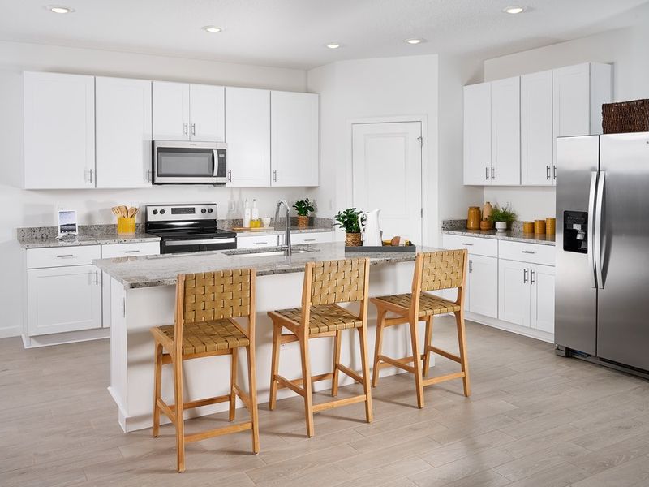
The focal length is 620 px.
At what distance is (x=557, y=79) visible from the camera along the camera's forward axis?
520 centimetres

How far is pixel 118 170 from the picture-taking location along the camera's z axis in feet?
18.7

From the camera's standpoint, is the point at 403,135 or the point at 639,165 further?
the point at 403,135

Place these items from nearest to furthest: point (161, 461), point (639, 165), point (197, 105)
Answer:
point (161, 461), point (639, 165), point (197, 105)

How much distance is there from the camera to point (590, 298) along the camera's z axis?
14.8 ft

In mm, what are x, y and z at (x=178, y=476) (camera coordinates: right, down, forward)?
(-693, 1105, 2931)

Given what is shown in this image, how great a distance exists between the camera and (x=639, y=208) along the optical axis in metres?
4.16

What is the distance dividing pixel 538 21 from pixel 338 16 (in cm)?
156

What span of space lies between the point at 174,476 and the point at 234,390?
640 mm

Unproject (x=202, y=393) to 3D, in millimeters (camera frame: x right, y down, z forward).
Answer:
(-717, 880, 3635)

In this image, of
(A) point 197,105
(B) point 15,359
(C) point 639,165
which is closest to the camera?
(C) point 639,165

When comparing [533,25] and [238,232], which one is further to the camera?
[238,232]

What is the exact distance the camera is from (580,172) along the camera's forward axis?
4534 millimetres

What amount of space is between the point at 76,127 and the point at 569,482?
4.74 meters

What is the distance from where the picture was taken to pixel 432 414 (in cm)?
367

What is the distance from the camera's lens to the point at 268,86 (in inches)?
264

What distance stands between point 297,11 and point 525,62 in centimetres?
254

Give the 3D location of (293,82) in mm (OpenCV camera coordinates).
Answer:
(-346, -1789, 6857)

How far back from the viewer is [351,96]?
20.8 feet

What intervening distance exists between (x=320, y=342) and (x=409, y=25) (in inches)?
104

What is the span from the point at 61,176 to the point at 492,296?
4.03 metres

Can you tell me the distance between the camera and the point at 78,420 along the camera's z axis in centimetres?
362

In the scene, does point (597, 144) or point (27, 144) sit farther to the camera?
point (27, 144)
